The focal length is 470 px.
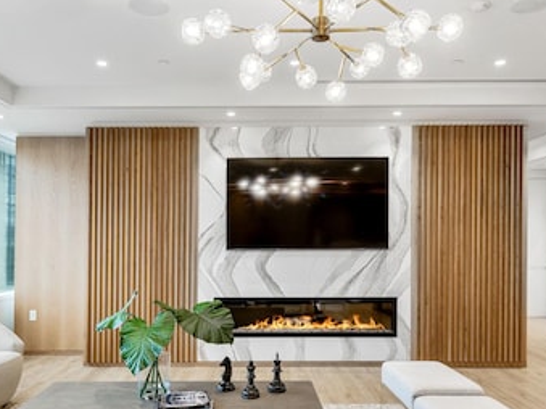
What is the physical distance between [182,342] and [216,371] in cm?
48

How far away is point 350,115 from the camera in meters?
4.61

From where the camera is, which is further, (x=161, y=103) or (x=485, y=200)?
(x=485, y=200)

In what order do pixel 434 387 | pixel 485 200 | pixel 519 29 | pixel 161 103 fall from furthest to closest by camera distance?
pixel 485 200
pixel 161 103
pixel 519 29
pixel 434 387

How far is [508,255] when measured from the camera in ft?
16.4

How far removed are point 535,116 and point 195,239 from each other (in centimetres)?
353

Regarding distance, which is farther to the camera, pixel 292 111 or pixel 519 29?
pixel 292 111

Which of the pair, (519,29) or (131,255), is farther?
(131,255)

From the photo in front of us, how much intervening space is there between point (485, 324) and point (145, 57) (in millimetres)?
4115

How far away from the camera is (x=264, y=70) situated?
228 centimetres

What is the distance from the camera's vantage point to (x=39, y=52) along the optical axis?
3.47m

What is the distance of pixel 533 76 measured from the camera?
425cm

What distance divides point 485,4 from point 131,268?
3.74 metres

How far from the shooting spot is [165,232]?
4.84 meters

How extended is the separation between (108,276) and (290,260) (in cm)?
191

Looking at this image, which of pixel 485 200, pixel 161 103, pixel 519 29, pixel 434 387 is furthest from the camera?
pixel 485 200

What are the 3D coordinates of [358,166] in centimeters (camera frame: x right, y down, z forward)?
(85, -37, 494)

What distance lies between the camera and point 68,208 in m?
5.23

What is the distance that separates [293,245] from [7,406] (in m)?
2.92

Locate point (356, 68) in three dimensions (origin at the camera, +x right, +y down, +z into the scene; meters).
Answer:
(0.39, -0.63, 2.34)

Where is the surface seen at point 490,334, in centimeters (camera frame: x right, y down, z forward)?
(219, 134, 492)

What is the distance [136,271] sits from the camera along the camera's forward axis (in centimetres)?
479

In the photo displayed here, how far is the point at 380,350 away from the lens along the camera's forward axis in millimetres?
4832
